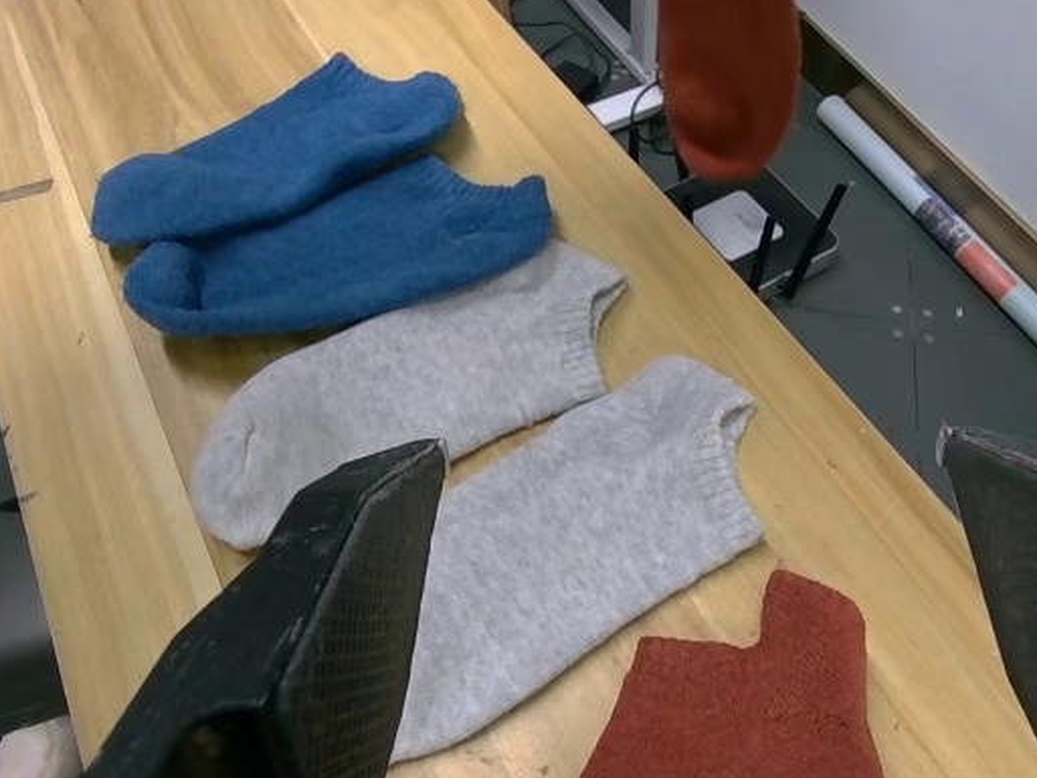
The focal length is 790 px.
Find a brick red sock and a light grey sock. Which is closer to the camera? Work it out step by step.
Brick red sock: pixel (734, 756), depth ~ 23.7 cm
Light grey sock: pixel (474, 366), depth ~ 32.2 cm
Comparison: 23.7 < 32.2
Answer: brick red sock
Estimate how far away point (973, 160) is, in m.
1.161
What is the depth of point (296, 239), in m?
0.364
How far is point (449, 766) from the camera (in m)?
0.245
